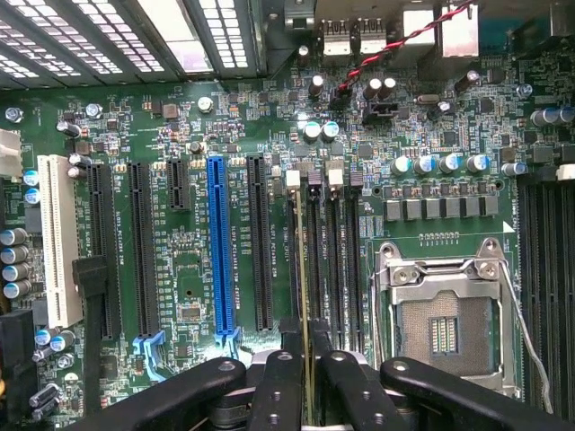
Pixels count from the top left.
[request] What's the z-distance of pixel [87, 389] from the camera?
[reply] ~18.0 centimeters
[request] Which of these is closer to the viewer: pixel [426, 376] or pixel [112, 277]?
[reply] Pixel [426, 376]
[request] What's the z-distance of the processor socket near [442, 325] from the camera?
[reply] ~18.9 centimeters
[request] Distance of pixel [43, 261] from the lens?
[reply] ~18.8 centimeters
